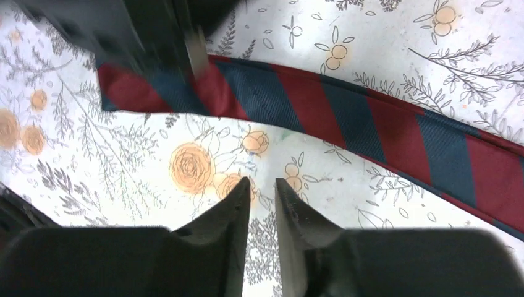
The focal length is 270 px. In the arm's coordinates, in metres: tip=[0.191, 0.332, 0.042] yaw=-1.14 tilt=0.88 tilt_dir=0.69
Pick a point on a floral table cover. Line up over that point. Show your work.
Floral table cover: at (115, 168)
Going straight down, the gripper lands at: (280, 176)
Error right in the image ≈ -0.145 m
Error up in the image ≈ 0.002 m
Image right, in the arm's axes = (cos(yaw), sin(yaw)) = (cos(-1.14), sin(-1.14)) = (0.418, -0.909)
Image up, in the arm's axes = (-sin(yaw), cos(yaw)) = (0.909, 0.418)
Move = error right × image right + error up × image up = -0.145 × (0.418, -0.909) + 0.002 × (0.909, 0.418) = (-0.059, 0.133) m
New position = tip + move = (0.191, 0.332) + (-0.059, 0.133) = (0.132, 0.465) m
Distance to move = √((-0.059)² + 0.133²) = 0.145 m
Already lined up (within 0.02 m)? 0.145 ≥ 0.02, so no
